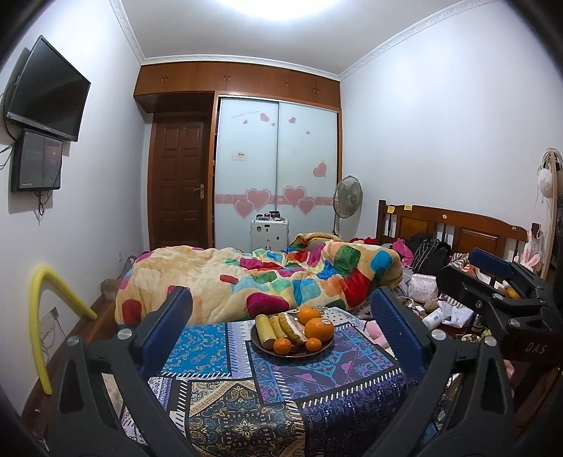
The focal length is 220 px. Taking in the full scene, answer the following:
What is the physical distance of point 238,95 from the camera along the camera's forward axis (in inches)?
81.40

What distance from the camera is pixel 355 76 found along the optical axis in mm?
2025

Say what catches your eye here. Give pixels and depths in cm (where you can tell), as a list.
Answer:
- wooden headboard [454,228]: 112.7 cm
- yellow banana-like fruit [263,331]: 43.1 cm
- patterned blue cloth [217,346]: 42.8 cm
- yellow foam tube [35,316]
- sticker [324,322]: 43.4 cm
- colourful patchwork quilt [267,278]: 95.1 cm

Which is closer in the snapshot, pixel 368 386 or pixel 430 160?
pixel 368 386

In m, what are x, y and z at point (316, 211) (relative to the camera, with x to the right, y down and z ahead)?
(0.398, -0.180, 2.532)

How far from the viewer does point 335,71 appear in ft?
7.302

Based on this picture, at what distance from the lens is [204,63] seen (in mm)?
1873

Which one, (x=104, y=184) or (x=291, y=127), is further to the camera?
(x=291, y=127)

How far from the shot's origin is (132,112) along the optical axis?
178.8 cm

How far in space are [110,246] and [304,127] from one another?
8.091 feet

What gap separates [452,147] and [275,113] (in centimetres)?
188.2

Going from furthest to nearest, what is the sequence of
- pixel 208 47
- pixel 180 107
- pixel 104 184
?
pixel 180 107 → pixel 208 47 → pixel 104 184

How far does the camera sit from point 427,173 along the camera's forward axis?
1.335 metres

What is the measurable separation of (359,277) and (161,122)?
3.014 metres

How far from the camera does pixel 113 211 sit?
164.8cm

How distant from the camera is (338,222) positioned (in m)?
2.375

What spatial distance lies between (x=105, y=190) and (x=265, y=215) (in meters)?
1.626

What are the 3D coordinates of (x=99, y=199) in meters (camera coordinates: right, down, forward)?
(-1.575, -0.229, 1.359)
